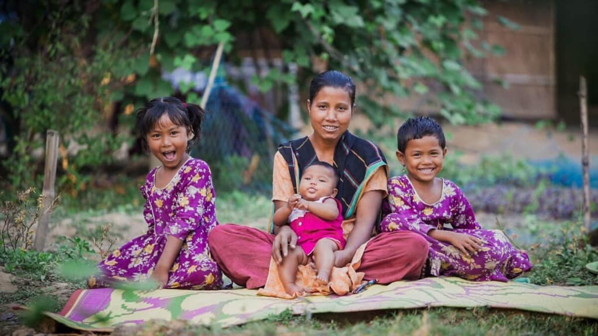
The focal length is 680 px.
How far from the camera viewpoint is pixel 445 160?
895cm

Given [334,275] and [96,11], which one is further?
[96,11]

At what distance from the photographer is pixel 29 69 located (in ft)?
19.0

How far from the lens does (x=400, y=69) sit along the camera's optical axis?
6863 millimetres

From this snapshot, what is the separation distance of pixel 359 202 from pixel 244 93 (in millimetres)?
4219

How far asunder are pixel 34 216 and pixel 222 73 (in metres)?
3.43

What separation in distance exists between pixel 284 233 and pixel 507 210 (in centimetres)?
387

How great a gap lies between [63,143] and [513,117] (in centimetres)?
865

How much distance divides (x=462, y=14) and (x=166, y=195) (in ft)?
15.5

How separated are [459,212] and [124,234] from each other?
2.64m

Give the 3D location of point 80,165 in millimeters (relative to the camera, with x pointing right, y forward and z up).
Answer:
(-1946, 6039, 18)

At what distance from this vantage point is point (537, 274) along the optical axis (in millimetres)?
3850

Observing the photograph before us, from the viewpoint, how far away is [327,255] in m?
3.27

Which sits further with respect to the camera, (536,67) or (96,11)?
(536,67)

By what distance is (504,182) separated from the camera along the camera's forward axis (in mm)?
8242

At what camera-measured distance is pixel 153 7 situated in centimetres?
612

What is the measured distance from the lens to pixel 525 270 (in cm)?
372

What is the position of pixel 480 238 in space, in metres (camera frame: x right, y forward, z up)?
(0.94, 3.51, -0.37)

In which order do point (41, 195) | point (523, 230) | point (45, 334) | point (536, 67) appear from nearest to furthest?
1. point (45, 334)
2. point (41, 195)
3. point (523, 230)
4. point (536, 67)

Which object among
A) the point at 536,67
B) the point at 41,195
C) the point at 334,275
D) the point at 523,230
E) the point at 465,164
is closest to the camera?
the point at 334,275

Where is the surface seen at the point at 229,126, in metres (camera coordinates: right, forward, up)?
(-0.76, 7.46, 0.46)

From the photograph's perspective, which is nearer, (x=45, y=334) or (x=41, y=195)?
(x=45, y=334)

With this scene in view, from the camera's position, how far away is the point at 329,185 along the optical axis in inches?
136
